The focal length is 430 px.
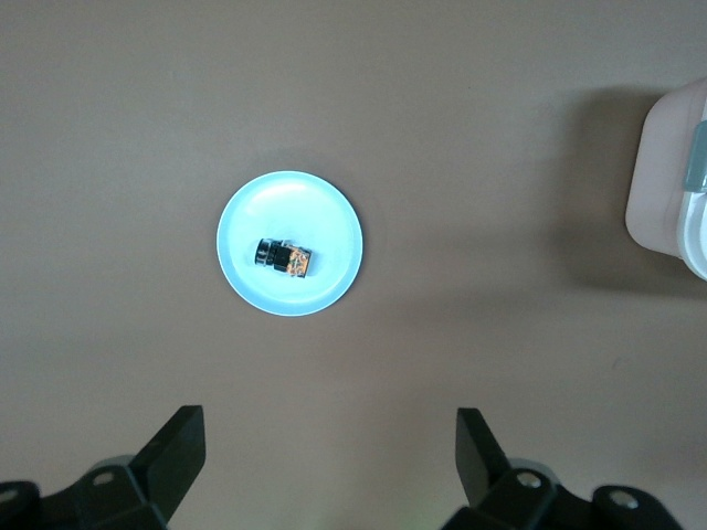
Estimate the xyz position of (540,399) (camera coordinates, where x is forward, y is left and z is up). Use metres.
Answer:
(0.600, -0.259, -0.183)

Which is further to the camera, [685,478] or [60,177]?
[685,478]

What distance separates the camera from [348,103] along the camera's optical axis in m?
0.532

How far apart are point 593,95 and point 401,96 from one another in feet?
0.783

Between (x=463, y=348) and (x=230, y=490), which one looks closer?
(x=463, y=348)

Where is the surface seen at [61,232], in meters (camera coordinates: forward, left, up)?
(0.565, 0.394, 0.050)

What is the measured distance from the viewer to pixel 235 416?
61.0cm

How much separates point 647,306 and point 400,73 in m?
0.450

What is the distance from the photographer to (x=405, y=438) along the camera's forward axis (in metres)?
0.613

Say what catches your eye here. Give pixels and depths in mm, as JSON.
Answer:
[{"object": "blue plate", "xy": [333, 215], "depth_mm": 552}]

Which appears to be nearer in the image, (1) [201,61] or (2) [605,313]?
(1) [201,61]

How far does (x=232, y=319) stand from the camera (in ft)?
1.915

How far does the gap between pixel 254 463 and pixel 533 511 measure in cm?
60.7

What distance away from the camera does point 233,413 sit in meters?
0.609

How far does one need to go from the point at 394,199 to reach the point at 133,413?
1.572 ft

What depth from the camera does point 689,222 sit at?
406mm

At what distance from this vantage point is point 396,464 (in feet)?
2.037

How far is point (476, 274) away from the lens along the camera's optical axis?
0.569m
